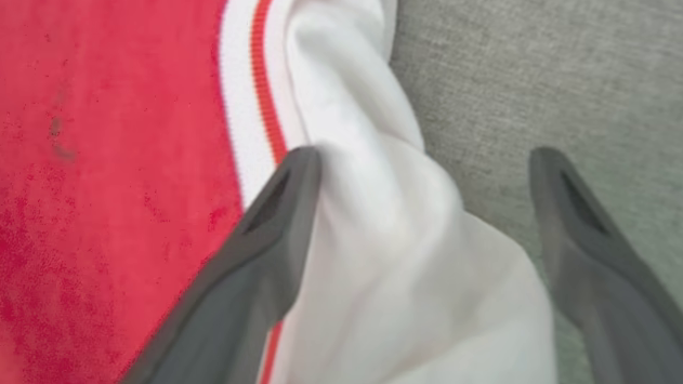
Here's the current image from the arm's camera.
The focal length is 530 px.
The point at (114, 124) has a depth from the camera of 14.1 centimetres.
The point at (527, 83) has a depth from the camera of 12.5 centimetres.
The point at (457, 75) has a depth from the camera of 12.9 centimetres.
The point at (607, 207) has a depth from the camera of 12.0 centimetres.
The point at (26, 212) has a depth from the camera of 14.5 centimetres.
